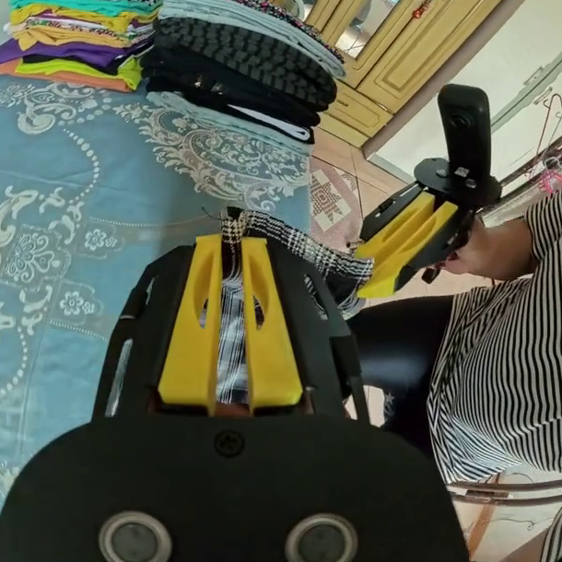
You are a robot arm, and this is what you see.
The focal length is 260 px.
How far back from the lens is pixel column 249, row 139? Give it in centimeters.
Its depth is about 56.9 centimeters.
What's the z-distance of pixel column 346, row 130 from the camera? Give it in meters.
Pixel column 346, row 130 sits about 1.689 meters away.
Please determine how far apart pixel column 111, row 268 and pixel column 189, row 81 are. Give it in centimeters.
approx 41.7 centimeters
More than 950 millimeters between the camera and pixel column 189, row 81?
no
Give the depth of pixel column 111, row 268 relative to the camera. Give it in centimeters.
35.2 centimeters or so.
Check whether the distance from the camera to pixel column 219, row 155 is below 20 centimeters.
no
